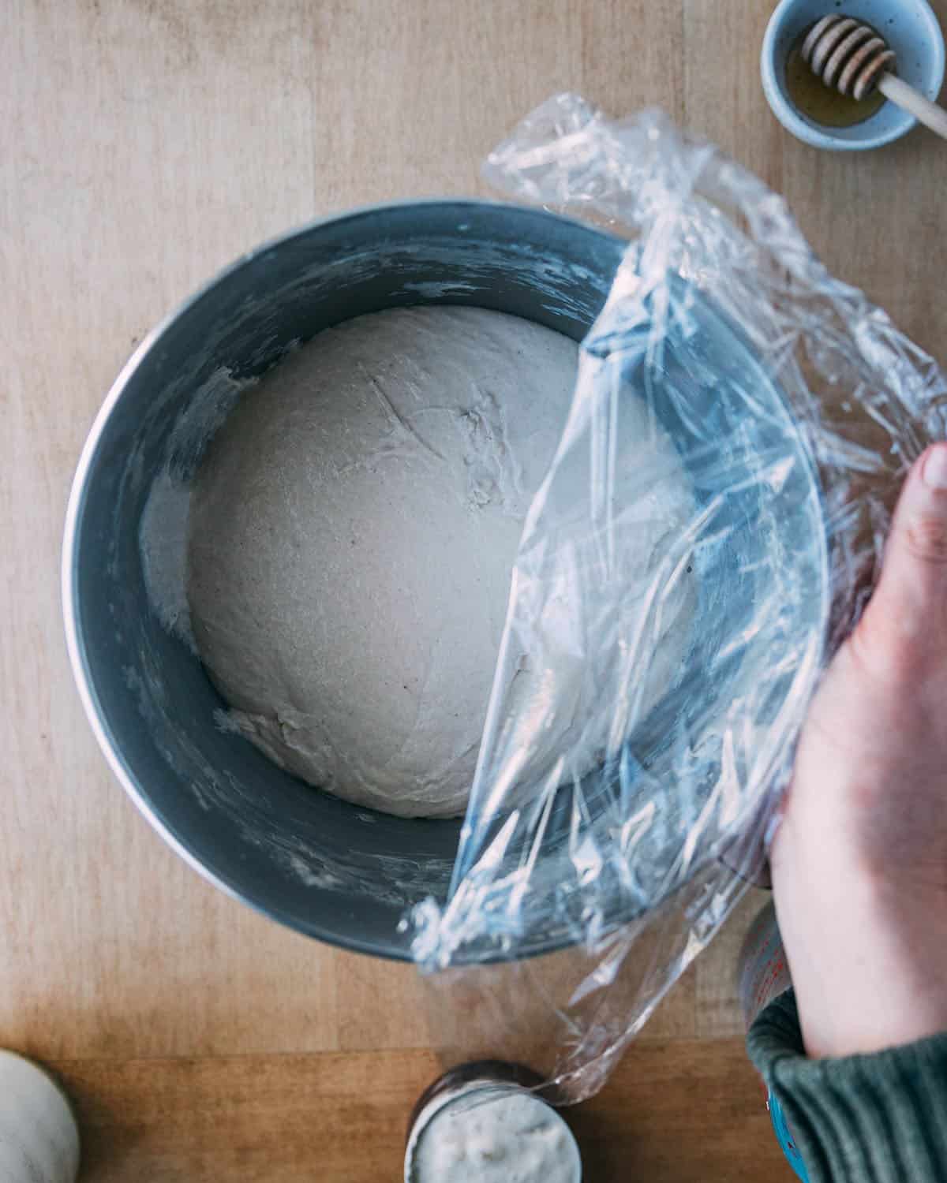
Say the depth of the gray ceramic bowl. Use inches.

21.3 inches

Tell me if the bowl rim located at (72,565) is farther away than the white round object located at (400,551).

no

For this image, is the honey in dish less than 50 inches away from the camera?

yes

Estimate the distance from the camera to pixel (105,103). Use inches.

22.9 inches

